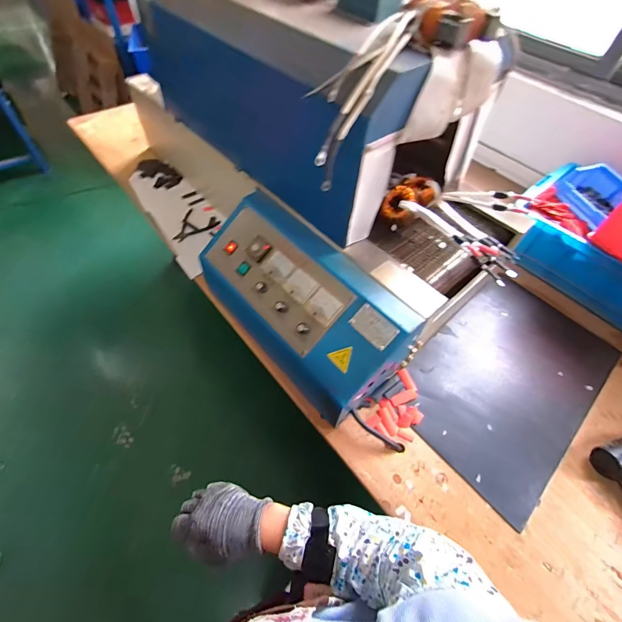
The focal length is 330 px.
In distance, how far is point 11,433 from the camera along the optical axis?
129.2cm

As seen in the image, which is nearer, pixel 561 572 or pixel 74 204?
pixel 561 572

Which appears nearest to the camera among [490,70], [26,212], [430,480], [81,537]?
[490,70]

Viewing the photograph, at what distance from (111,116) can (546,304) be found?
1755 millimetres

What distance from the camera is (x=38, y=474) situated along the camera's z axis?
123.9 cm

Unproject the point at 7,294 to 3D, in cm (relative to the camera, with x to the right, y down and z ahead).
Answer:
(-184.5, -9.9, 200.1)

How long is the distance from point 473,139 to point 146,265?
7.795 feet

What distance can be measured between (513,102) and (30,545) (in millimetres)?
2366

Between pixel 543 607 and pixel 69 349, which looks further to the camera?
pixel 69 349

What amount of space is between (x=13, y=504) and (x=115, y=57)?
8.229 feet

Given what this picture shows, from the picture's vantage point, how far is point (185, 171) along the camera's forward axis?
4.228 feet

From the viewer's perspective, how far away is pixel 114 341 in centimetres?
250.5

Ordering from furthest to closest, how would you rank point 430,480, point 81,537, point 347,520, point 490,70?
1. point 81,537
2. point 430,480
3. point 490,70
4. point 347,520

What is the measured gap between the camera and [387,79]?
469mm

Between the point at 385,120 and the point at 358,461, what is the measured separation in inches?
24.65

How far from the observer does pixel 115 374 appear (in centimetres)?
254.1

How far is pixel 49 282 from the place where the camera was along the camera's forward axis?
213.0cm

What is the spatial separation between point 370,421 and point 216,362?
3.395ft

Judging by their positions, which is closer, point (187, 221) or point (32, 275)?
point (187, 221)

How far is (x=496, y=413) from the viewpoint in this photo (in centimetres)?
73.4

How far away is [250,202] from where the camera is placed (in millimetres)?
772

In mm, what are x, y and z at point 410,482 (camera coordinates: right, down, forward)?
(197, 342, 655)

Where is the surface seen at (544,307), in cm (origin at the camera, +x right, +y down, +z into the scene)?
(68.5, -1.0, 96.3)
